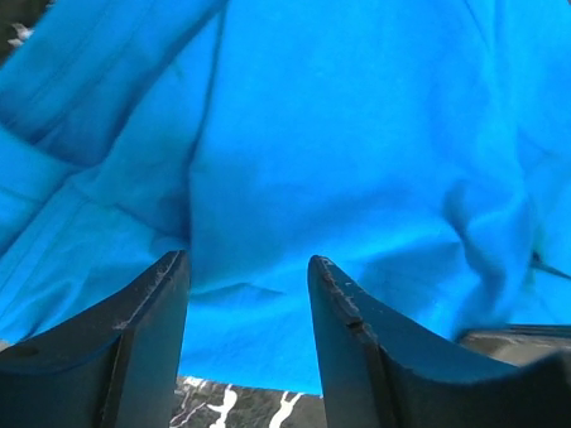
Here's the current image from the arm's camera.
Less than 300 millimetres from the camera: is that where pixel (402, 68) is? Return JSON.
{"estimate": true}
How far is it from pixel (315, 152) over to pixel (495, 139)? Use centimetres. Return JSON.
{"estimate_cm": 8.0}
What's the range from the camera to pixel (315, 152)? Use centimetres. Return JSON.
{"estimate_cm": 19.1}
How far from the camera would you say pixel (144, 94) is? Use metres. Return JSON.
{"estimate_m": 0.154}
